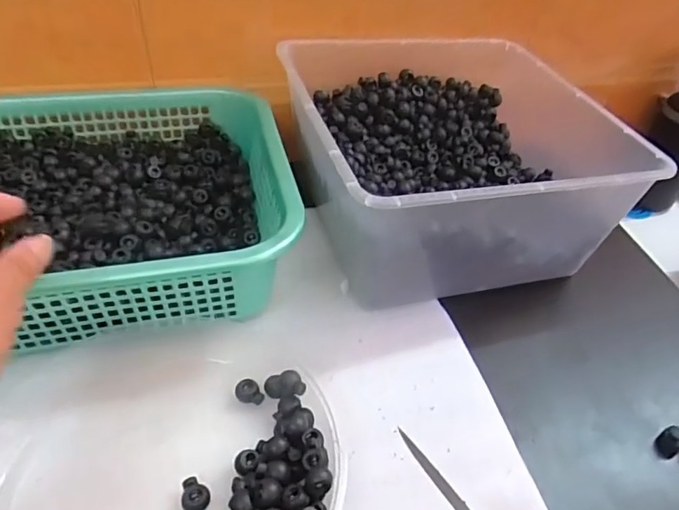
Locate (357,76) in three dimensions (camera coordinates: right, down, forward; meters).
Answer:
(0.022, -0.202, 0.601)

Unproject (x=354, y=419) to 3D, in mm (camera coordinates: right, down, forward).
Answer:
(12, 125, 403)

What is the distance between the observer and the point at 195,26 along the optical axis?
23.11 inches

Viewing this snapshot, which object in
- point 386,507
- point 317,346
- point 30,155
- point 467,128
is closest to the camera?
point 386,507

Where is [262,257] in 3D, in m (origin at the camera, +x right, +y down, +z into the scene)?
(-0.055, 0.002, 0.384)

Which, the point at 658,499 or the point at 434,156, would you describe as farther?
the point at 434,156

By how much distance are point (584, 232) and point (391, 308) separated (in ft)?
0.64

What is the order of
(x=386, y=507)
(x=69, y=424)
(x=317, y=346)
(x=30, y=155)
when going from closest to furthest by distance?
(x=386, y=507) → (x=69, y=424) → (x=317, y=346) → (x=30, y=155)

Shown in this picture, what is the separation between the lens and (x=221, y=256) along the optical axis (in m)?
0.39

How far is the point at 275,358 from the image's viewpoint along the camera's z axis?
44.1cm

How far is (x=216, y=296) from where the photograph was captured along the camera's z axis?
0.42 meters

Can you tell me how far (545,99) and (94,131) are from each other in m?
0.48

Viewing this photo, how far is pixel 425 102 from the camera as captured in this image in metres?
0.61

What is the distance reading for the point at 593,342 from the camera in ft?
1.59

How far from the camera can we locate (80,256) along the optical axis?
17.37 inches

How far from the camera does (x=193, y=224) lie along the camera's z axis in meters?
0.50

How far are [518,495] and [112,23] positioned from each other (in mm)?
553

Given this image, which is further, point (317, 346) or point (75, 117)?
point (75, 117)

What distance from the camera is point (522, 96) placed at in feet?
2.00

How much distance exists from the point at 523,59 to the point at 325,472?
1.638 feet

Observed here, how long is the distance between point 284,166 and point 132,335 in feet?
0.63

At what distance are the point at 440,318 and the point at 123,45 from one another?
1.379 ft

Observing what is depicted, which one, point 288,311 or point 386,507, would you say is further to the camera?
point 288,311
